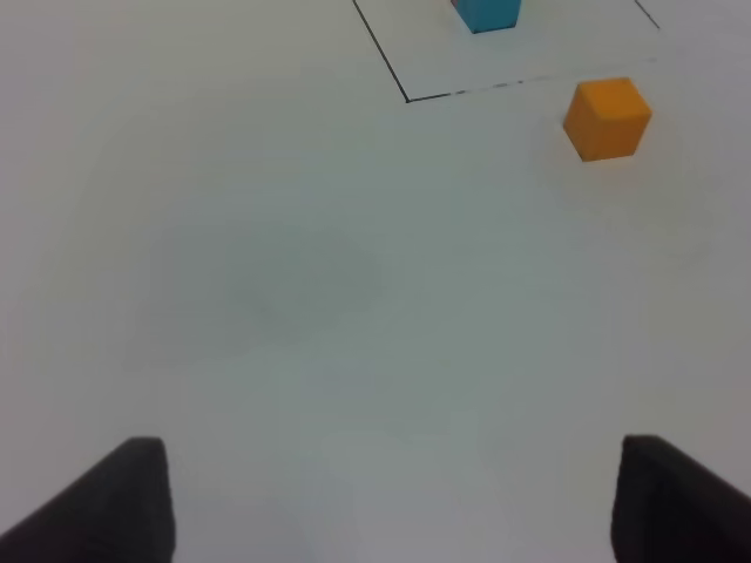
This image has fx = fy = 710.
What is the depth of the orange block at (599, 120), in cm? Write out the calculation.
Real size ≈ 6.0 cm
Opposite edges: (564, 125), (650, 113)
Apparent size = √((650 − 564)² + (125 − 113)²) = 87 px
Distance = focal length × real size / apparent size = 710 × 6.0 / 87 = 49.0 cm
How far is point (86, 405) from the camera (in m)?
0.37
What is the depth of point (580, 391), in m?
0.40
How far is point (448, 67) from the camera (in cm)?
56.5
